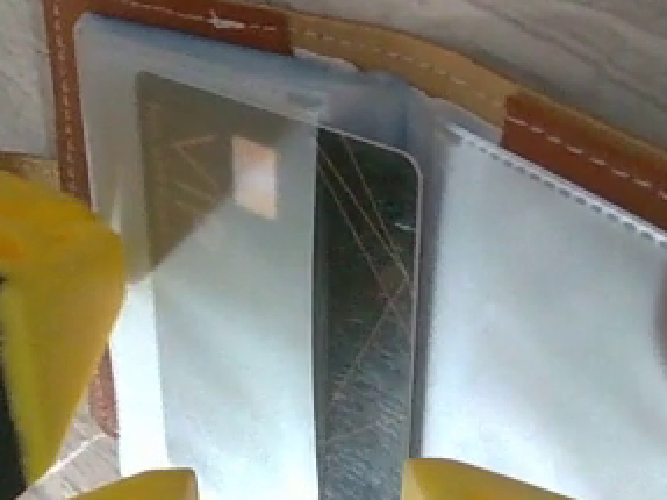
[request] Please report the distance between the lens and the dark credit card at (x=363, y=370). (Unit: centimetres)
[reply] 13.3
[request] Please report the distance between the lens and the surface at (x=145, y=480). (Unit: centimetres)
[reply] 8.8
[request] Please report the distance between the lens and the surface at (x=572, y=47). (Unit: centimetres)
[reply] 10.7
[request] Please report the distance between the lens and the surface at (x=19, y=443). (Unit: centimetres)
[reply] 13.4
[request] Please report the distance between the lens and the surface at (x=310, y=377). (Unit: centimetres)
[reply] 14.1
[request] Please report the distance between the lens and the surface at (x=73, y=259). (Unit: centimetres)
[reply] 14.1
